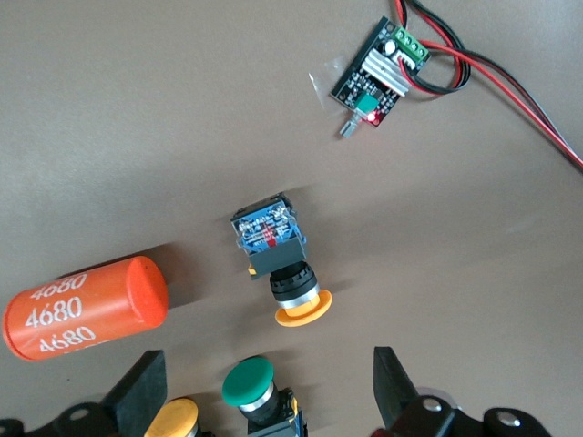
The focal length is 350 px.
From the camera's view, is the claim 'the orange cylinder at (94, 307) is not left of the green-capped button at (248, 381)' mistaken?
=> Yes.
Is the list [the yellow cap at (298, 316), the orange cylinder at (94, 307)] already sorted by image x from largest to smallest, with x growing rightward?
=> Yes.
